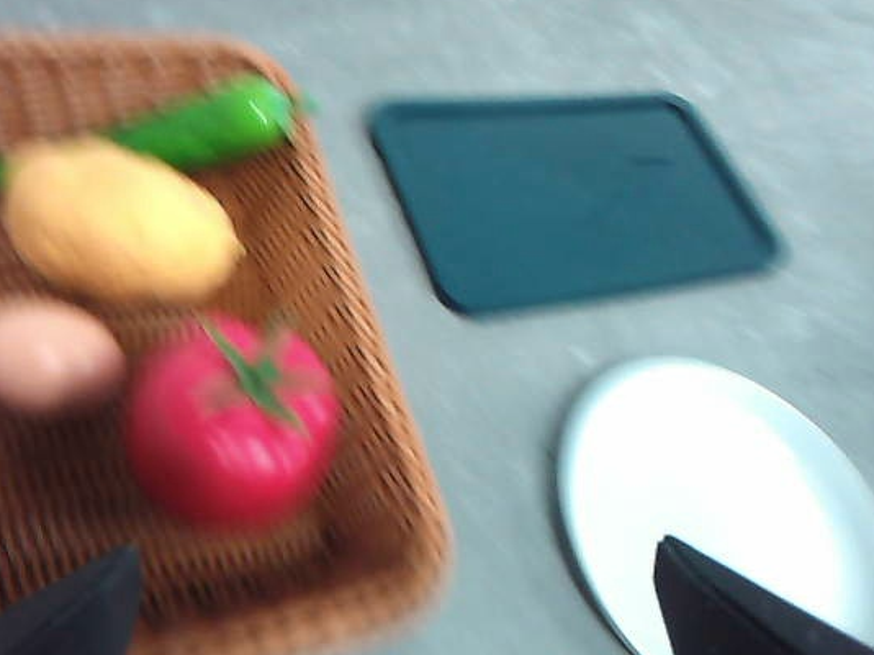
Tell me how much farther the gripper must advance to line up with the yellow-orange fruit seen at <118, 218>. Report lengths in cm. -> ~21 cm
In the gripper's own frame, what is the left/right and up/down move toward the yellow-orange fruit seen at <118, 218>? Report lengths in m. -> 0.12 m left / 0.03 m up
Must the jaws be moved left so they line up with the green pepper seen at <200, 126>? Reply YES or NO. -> YES
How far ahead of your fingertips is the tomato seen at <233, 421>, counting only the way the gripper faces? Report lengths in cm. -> ~14 cm
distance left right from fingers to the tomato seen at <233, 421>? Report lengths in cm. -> 6 cm left
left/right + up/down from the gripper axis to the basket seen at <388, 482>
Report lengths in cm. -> 1 cm left / 7 cm down
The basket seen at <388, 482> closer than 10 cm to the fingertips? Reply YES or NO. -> NO
